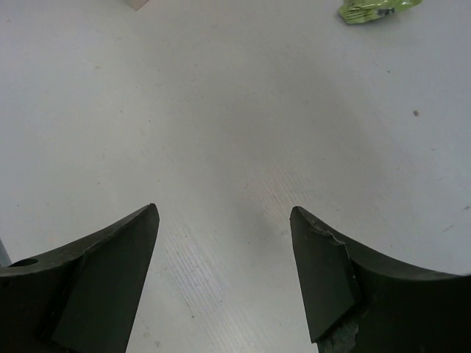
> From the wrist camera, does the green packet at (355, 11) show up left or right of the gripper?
right
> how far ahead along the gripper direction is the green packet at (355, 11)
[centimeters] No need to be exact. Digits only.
26
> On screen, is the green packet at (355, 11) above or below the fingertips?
above
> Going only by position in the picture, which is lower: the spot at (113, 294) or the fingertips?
the spot at (113, 294)
